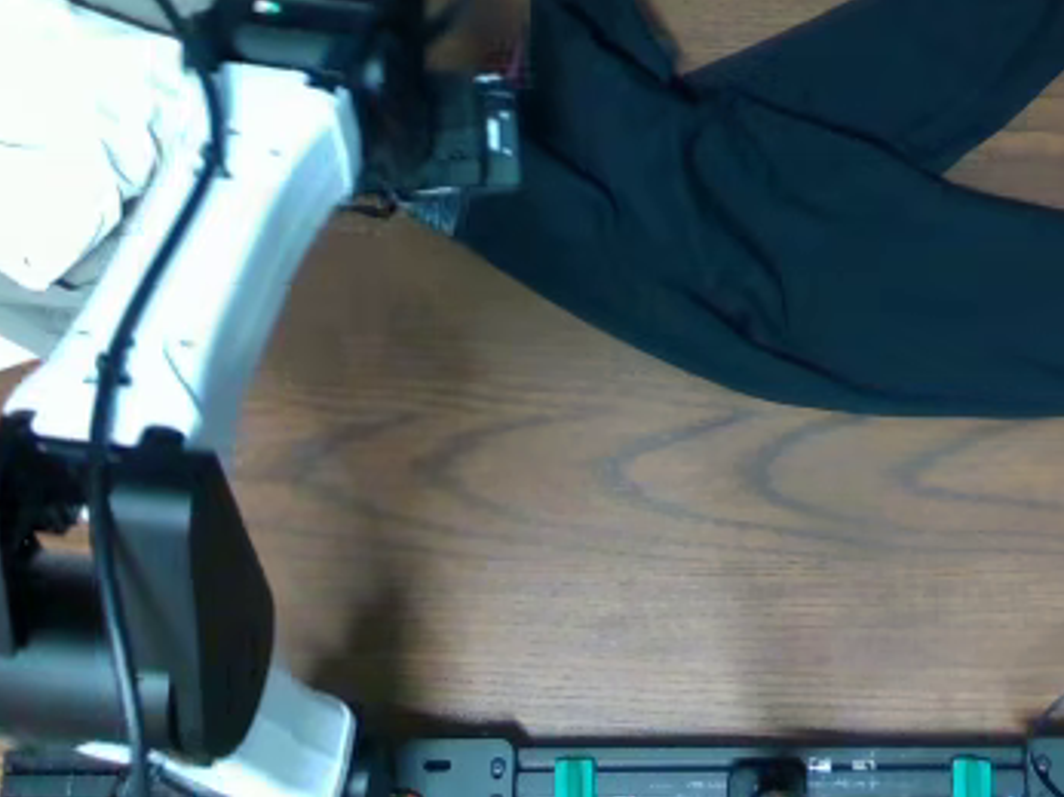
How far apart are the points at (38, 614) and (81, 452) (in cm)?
6.2
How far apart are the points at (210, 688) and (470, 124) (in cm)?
37.0
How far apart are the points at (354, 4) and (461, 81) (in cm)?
17.4
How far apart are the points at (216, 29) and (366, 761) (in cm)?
37.3
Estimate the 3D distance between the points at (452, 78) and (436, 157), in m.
0.044
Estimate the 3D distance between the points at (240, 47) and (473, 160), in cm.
20.4
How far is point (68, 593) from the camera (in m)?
0.466
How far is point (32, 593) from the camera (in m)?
0.465
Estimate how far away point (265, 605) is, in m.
0.499
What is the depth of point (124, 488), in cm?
42.5
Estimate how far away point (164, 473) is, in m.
0.428
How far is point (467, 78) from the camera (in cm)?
75.9
